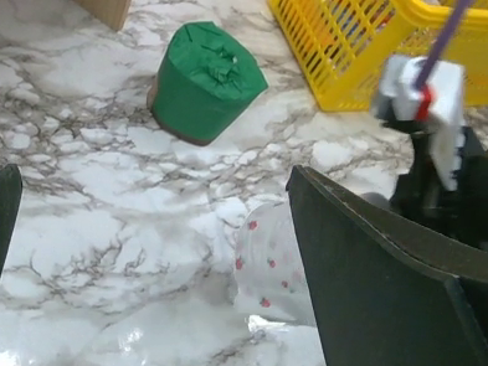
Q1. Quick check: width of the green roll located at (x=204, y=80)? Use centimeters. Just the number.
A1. 14.1

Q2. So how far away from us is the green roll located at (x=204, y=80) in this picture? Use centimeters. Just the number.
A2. 54.5

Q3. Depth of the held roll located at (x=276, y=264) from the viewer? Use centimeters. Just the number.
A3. 39.1

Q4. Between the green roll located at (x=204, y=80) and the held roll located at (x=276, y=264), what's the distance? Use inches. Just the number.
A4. 9.0

